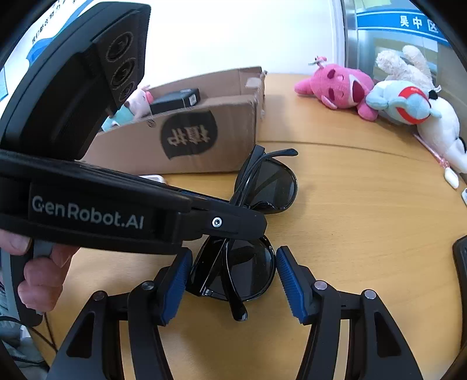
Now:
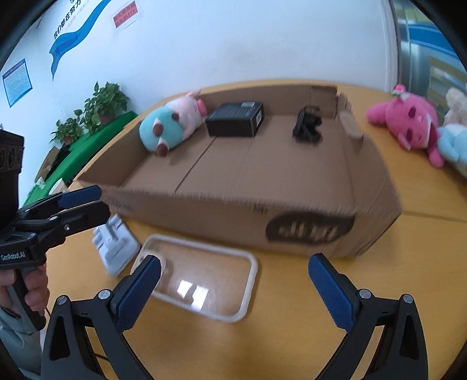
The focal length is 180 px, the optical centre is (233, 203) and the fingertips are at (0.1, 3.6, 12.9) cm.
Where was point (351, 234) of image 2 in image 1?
[221, 132]
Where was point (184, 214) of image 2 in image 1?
[115, 148]
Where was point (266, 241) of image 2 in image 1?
[168, 159]
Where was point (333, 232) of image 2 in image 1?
[204, 133]
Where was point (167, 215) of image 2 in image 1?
[106, 155]
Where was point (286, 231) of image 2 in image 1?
[173, 140]
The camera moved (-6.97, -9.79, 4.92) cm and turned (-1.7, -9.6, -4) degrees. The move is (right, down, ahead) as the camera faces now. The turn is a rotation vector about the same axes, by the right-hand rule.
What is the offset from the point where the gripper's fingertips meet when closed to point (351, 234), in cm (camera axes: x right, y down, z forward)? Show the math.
Same point in image 1: (221, 132)
Lens distortion: too large to triangulate
Depth by eye ≈ 11.5 cm
Right of the camera ≈ 9.1 cm
Down from the camera ≈ 2.4 cm
From the fingertips = (right, down, depth) - fingertips = (9.1, 2.4, 11.5) - (0.1, 3.6, 12.9) = (9.0, -1.2, -1.4) cm
Would the fingertips close on that exact spot? no
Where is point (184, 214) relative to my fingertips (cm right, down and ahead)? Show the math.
Same point in image 1: (115, 148)
Lens distortion: too large to triangulate
Depth by eye ≈ 16.6 cm
Right of the camera ≈ -4.7 cm
Down from the camera ≈ 1.1 cm
From the fingertips = (right, down, depth) - fingertips = (-4.7, 1.1, 16.6) - (0.1, 3.6, 12.9) = (-4.8, -2.5, 3.7) cm
Would the fingertips close on that exact spot? no
